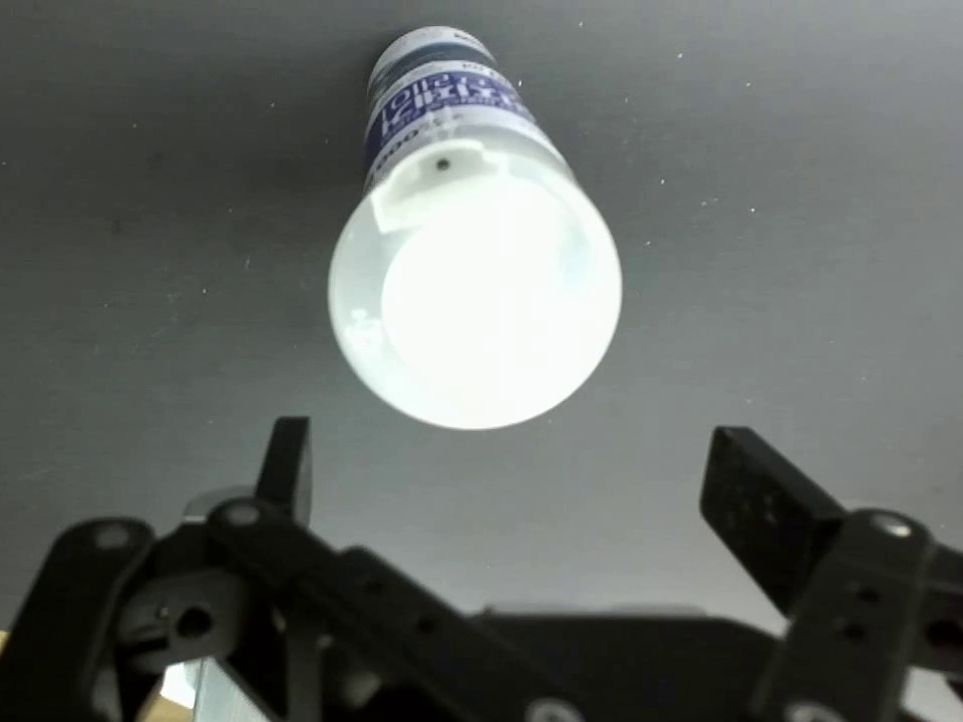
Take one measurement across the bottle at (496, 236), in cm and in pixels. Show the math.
Actual size: about 5.4 cm
Edges: (357, 208), (618, 262)
Apparent size = sqrt((618 - 357)^2 + (262 - 208)^2) = 267 px
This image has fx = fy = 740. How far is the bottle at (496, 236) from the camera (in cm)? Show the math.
Depth = focal length * actual size / apparent size = 740 * 5.4 / 267 = 15.0 cm
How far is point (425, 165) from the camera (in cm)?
15.1
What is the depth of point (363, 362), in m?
0.159
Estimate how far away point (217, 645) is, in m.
0.115
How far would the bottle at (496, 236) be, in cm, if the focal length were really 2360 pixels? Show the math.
Depth = focal length * actual size / apparent size = 2360 * 5.4 / 267 = 47.7 cm
